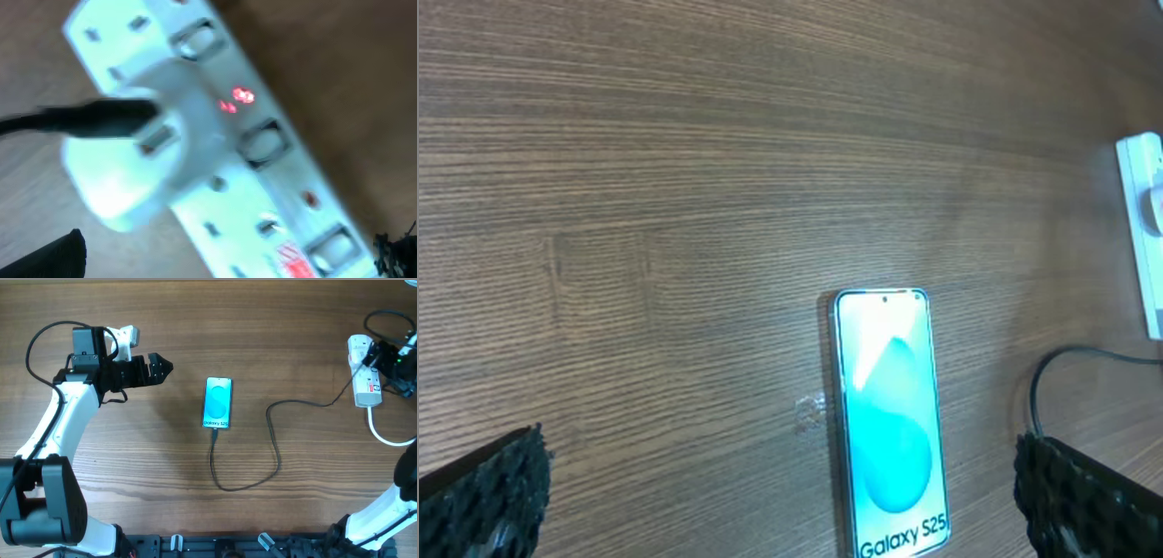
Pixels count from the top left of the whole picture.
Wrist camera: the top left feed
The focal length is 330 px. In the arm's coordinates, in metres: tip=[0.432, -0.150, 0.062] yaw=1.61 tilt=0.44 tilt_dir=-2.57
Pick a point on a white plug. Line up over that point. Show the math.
White plug: pixel (130, 169)
Where the gripper would land: (266, 207)
Gap right in the image ≈ -0.046 m
Gap up in the image ≈ 0.020 m
Image right, in the arm's axes = (cos(yaw), sin(yaw)) = (cos(1.61), sin(1.61)) = (-0.039, 0.999)
Image up, in the arm's axes = (-sin(yaw), cos(yaw)) = (-0.999, -0.039)
Move = gap right · image right + gap up · image up = -0.046 · (-0.039, 0.999) + 0.020 · (-0.999, -0.039) = (-0.018, -0.047) m
New position = tip + move = (0.432, -0.150) + (-0.018, -0.047) = (0.414, -0.197) m
Distance to move = √((-0.018)² + (-0.047)²) = 0.050 m
Already lined up (within 0.02 m)? 0.050 ≥ 0.02, so no
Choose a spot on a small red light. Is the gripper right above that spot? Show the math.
Small red light: pixel (244, 98)
Where the gripper would land: (266, 207)
Gap right in the image ≈ -0.011 m
Gap up in the image ≈ 0.047 m
Image right, in the arm's axes = (cos(yaw), sin(yaw)) = (cos(1.61), sin(1.61)) = (-0.039, 0.999)
Image up, in the arm's axes = (-sin(yaw), cos(yaw)) = (-0.999, -0.039)
Move = gap right · image right + gap up · image up = -0.011 · (-0.039, 0.999) + 0.047 · (-0.999, -0.039) = (-0.047, -0.013) m
New position = tip + move = (0.432, -0.150) + (-0.047, -0.013) = (0.385, -0.163) m
Distance to move = √((-0.047)² + (-0.013)²) = 0.049 m
Lined up (within 0.02 m)? 0.049 ≥ 0.02, so no
